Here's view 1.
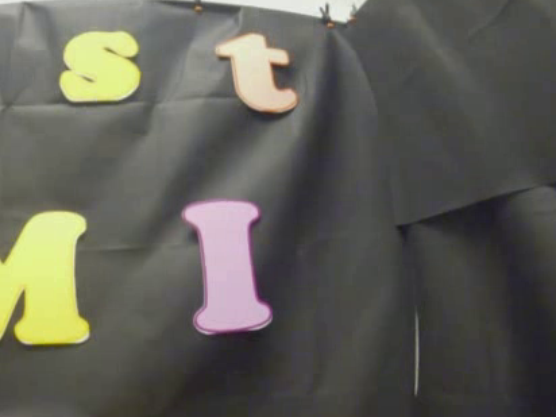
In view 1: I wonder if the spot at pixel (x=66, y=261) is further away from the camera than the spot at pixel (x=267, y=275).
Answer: no
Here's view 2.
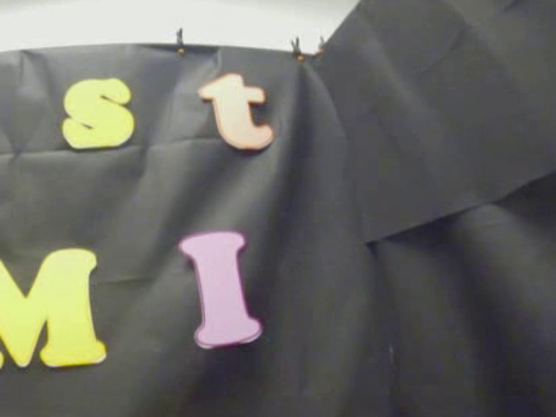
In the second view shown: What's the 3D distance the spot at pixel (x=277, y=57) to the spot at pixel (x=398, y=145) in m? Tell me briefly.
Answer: approx 0.589 meters
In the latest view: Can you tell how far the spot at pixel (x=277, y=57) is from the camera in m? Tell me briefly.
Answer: Close to 1.414 meters.
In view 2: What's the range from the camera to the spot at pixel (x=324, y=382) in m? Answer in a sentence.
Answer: The camera is 0.999 meters from the spot at pixel (x=324, y=382).
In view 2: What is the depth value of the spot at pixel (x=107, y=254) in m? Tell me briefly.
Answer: Close to 0.965 meters.
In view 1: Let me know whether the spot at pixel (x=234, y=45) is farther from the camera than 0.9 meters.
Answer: yes
